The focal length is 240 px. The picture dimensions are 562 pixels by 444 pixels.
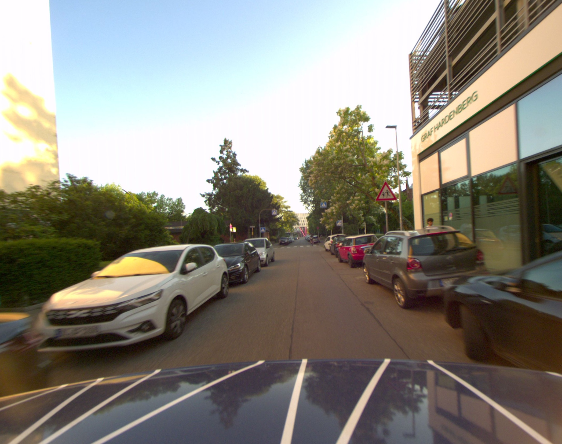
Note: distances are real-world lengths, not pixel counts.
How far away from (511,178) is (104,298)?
40.4 ft

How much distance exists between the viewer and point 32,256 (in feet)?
21.4

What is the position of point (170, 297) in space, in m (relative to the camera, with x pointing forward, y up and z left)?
(4.05, -1.22, 1.75)

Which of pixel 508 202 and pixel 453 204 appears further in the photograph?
pixel 453 204

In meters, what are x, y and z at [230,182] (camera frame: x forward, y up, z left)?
(44.12, 6.71, 8.44)

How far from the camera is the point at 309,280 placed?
893 centimetres

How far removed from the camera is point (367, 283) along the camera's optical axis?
6936mm

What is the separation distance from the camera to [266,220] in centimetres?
4996

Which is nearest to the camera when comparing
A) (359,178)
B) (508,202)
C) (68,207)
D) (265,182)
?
(508,202)

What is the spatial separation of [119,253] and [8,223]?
346 cm

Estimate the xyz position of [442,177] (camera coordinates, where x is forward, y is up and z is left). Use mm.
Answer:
(8793, 1691, -6144)

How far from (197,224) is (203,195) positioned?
10479mm

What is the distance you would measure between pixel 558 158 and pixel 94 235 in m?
14.2

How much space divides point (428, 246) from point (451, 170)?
222 inches

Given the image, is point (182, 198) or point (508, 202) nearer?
point (508, 202)

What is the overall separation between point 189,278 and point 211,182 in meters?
44.1

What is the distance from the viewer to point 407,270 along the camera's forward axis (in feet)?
13.9

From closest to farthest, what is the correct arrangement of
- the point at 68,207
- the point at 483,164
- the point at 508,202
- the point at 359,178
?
the point at 483,164
the point at 508,202
the point at 68,207
the point at 359,178

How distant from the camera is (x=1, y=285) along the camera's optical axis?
6.23 metres

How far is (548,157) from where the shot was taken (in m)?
4.83

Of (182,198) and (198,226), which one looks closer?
(198,226)

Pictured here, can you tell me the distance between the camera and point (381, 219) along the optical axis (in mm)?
43121

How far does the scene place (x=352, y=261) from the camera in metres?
10.5
